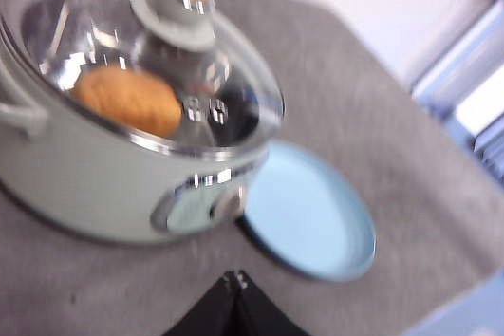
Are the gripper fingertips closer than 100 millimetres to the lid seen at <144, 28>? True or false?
false
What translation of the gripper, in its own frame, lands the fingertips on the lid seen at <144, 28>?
70 millimetres to the left, 77 millimetres up, 248 millimetres forward
